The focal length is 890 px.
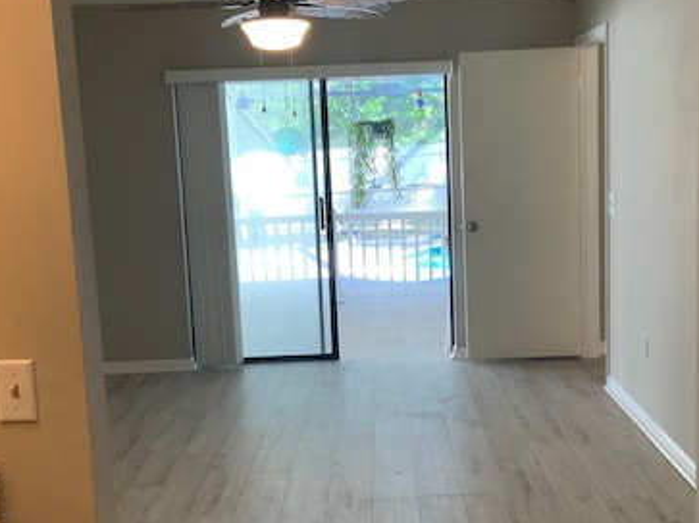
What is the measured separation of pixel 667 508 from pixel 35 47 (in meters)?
3.01

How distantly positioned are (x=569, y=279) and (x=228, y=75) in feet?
8.60

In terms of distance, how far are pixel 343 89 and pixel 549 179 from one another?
5.39 ft

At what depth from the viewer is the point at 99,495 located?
1589 mm

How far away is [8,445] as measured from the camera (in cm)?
156

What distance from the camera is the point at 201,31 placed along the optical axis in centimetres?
594

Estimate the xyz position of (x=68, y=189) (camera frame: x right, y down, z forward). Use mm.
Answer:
(-462, -118, 1495)

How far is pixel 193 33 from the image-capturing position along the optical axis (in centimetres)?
595

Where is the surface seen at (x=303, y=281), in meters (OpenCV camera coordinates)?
(-0.32, 0.15, 6.33)

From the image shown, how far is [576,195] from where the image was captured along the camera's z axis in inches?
228

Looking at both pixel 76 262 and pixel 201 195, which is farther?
pixel 201 195

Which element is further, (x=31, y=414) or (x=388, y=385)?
(x=388, y=385)

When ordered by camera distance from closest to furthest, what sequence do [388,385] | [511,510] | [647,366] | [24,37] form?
[24,37] < [511,510] < [647,366] < [388,385]

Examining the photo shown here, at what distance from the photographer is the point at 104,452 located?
1.66 meters

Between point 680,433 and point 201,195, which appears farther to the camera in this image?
point 201,195

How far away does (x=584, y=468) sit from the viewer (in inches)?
157

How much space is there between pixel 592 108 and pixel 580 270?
105 centimetres

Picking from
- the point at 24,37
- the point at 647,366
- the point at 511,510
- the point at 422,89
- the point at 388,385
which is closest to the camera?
the point at 24,37

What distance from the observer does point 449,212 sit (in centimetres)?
612

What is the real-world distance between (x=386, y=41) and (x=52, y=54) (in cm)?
462

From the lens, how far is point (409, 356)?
6.25 meters

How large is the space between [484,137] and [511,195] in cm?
42

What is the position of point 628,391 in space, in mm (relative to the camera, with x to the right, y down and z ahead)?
(1542, 718, 4819)
